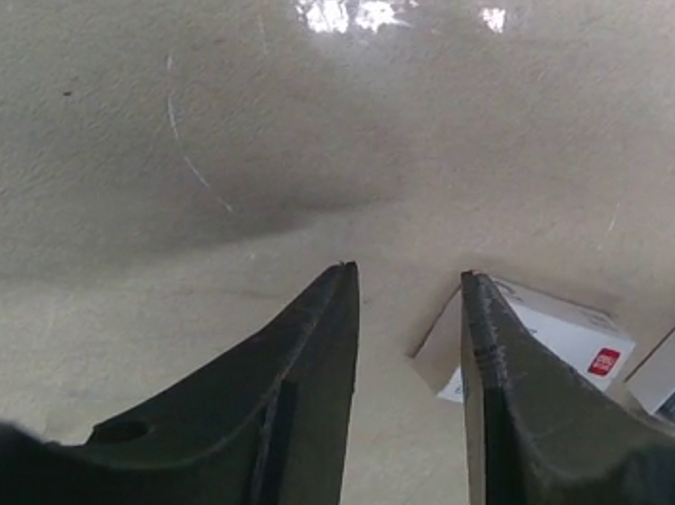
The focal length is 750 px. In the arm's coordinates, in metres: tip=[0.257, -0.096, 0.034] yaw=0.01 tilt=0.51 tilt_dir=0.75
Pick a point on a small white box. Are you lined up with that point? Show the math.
Small white box: pixel (572, 329)
Spot straight below the gripper: (369, 217)
Error right in the picture: about 0.049 m
Error up in the picture: about -0.038 m
Picture right, in the arm's axes = (cos(yaw), sin(yaw)) = (cos(0.01), sin(0.01)) = (1.000, 0.010)
Picture up, in the arm's axes = (-sin(yaw), cos(yaw)) = (-0.010, 1.000)
Move = error right * picture right + error up * picture up = 0.049 * (1.000, 0.010) + (-0.038) * (-0.010, 1.000) = (0.049, -0.038) m
New position = tip + move = (0.257, -0.096) + (0.049, -0.038) = (0.306, -0.134) m
Distance to move = sqrt(0.049^2 + (-0.038)^2) = 0.062 m
Lined up (within 0.02 m)? 0.062 >= 0.02, so no
